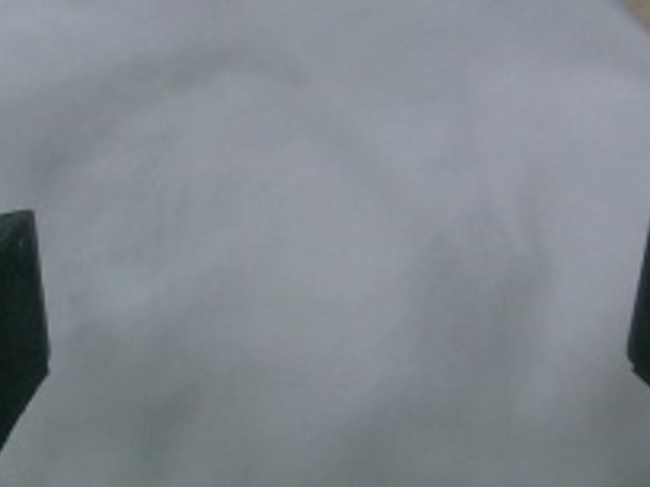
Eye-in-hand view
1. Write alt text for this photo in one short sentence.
A close-up of a pale, softly creased cloth with a dark gripper finger at each side.
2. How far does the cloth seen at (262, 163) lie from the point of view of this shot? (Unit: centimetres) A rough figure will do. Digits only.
14
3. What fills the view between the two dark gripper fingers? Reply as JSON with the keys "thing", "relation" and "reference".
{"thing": "pale wrinkled cloth", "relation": "between", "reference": "two dark gripper fingers"}
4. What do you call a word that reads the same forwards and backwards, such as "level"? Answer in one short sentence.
It is called a palindrome.
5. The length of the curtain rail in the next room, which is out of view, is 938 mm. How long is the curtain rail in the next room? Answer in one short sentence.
The curtain rail is 938 mm long.
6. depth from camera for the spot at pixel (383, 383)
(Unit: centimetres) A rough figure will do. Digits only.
13
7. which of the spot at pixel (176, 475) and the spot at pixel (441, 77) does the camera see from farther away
spot at pixel (441, 77)
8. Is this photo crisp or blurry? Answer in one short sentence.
The photo is blurry, with little fine detail visible.
